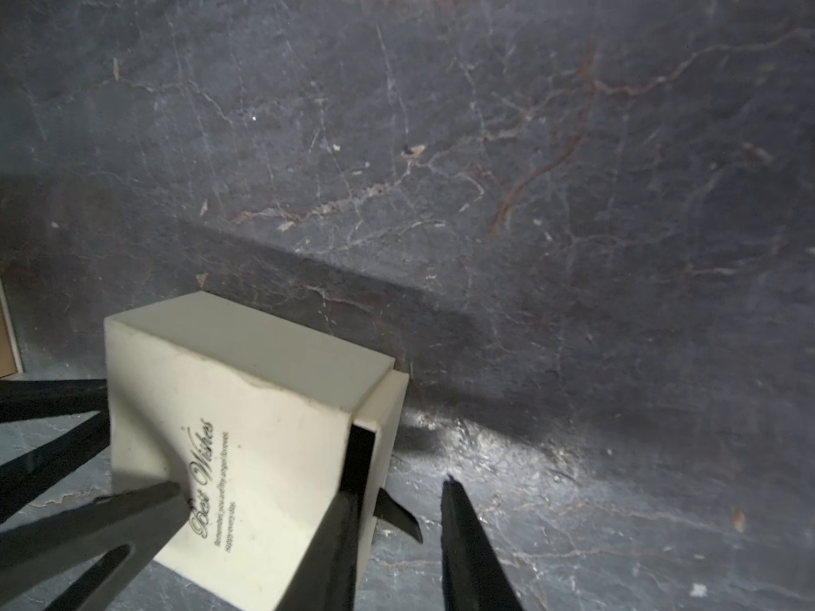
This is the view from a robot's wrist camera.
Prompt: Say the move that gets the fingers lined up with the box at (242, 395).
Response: left 4.1 centimetres, up 2.7 centimetres

